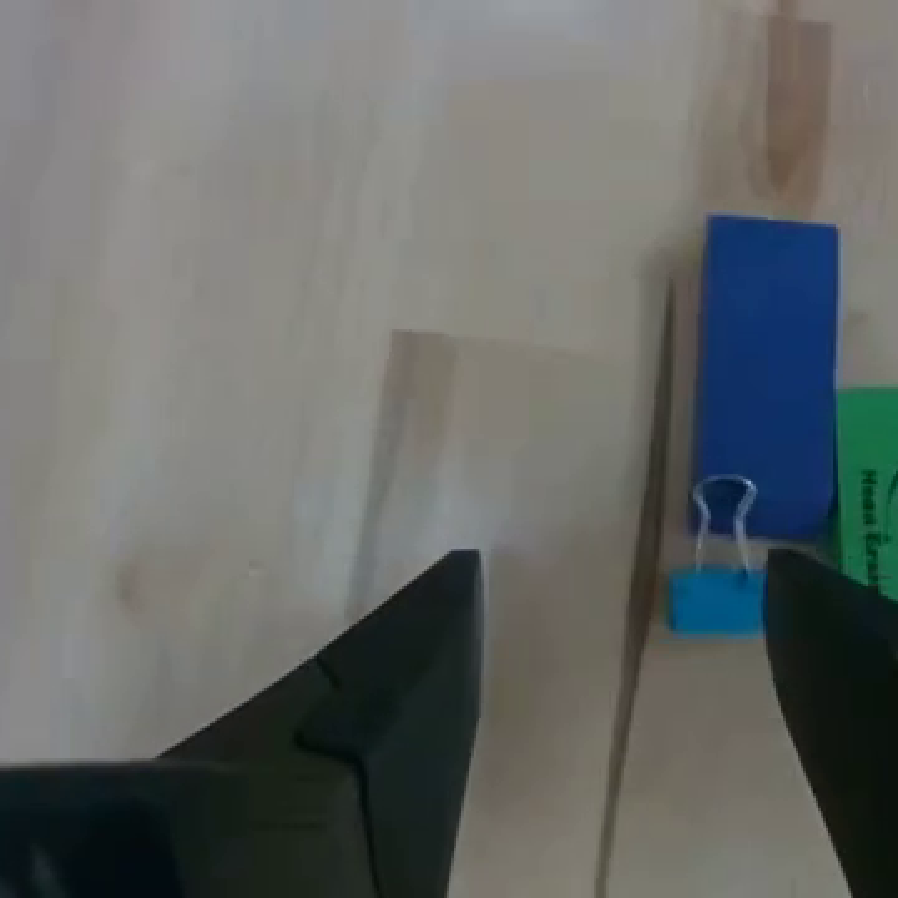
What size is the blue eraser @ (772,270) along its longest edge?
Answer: 49 mm.
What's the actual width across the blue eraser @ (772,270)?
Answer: 21 mm.
